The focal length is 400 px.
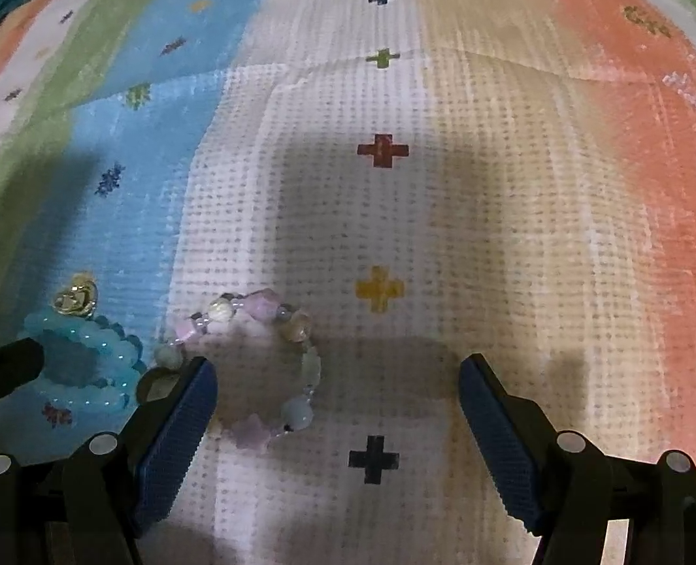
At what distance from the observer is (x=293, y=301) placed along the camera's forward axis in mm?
139

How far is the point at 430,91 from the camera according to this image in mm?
161

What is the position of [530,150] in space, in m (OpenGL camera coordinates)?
(0.075, 0.053, -0.146)

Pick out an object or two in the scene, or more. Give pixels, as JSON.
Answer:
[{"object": "blue bracelet", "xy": [96, 355]}]

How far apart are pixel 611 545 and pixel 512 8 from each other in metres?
0.270

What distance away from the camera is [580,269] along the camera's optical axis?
129 mm

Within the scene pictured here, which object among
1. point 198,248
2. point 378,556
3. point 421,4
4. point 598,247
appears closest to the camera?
point 378,556

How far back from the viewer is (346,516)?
4.41 inches

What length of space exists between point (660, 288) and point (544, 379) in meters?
0.065

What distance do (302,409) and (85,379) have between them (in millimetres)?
98

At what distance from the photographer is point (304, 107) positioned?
0.167 m

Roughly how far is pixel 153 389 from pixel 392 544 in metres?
0.100

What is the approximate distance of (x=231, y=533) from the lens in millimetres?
114

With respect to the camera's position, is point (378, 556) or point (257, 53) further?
point (257, 53)

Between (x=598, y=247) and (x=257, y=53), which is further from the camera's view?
(x=257, y=53)

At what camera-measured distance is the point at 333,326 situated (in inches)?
5.26

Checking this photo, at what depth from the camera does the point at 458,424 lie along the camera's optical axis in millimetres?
118

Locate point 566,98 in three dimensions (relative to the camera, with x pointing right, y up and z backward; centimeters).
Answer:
(10.2, 8.4, -15.3)
